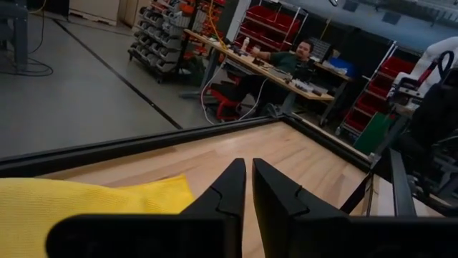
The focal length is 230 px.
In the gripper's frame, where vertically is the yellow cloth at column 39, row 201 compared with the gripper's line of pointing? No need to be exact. down: 7 cm
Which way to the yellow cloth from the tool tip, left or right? left
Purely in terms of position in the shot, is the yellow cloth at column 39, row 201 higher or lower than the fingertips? lower
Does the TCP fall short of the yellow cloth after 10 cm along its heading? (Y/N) N
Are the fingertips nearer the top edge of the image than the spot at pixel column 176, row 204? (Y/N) Y
